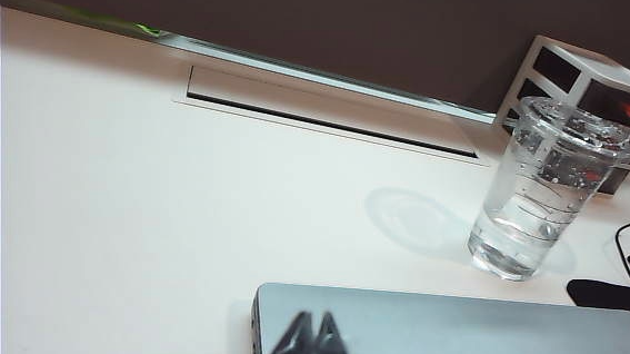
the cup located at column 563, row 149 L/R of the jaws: right
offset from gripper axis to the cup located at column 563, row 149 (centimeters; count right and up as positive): (15.7, -12.0)
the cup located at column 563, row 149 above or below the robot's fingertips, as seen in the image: above
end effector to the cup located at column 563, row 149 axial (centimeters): 26.4
